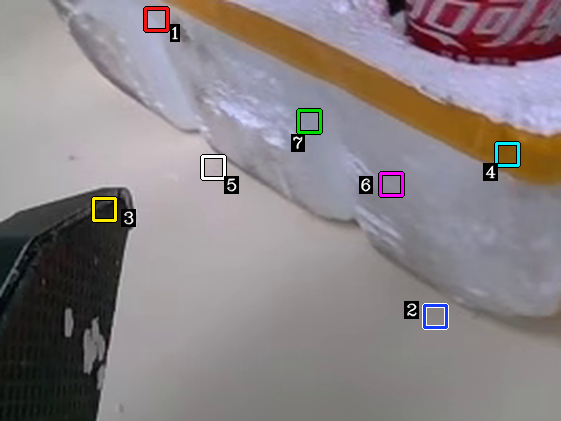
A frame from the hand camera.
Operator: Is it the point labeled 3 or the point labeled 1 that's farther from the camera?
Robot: the point labeled 1
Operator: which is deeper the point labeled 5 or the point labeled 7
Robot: the point labeled 5
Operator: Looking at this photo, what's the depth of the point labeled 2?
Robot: 26.6 cm
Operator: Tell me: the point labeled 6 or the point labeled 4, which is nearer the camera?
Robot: the point labeled 4
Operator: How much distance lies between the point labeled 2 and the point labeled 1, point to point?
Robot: 13.2 cm
